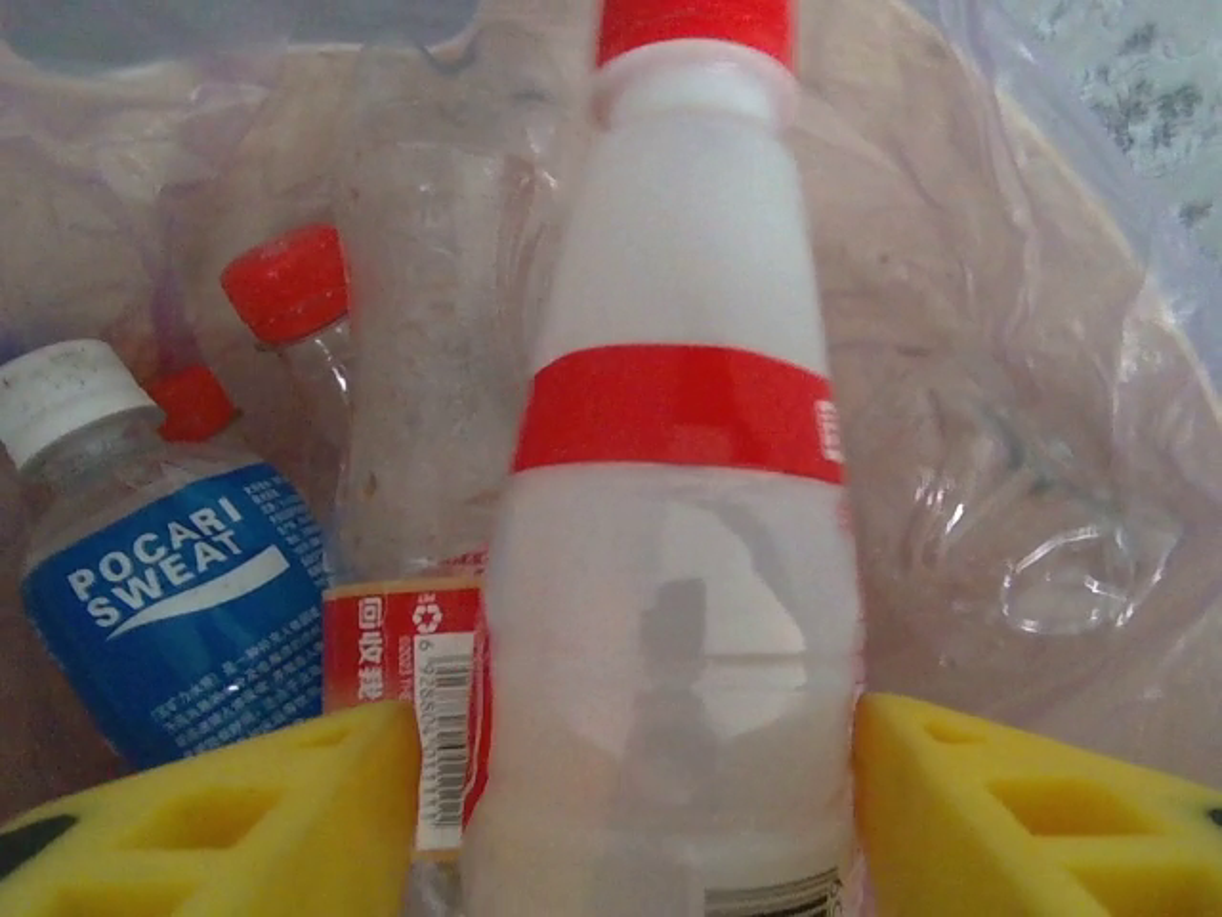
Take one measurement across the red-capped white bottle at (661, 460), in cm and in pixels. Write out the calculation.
Real span ≈ 3.9 cm
Opposite edges: (516, 450), (842, 473)
Span in pixels = √((842 − 516)² + (473 − 450)²) = 327 px
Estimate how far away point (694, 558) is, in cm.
8.0
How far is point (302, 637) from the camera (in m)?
0.162
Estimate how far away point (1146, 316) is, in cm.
13.8
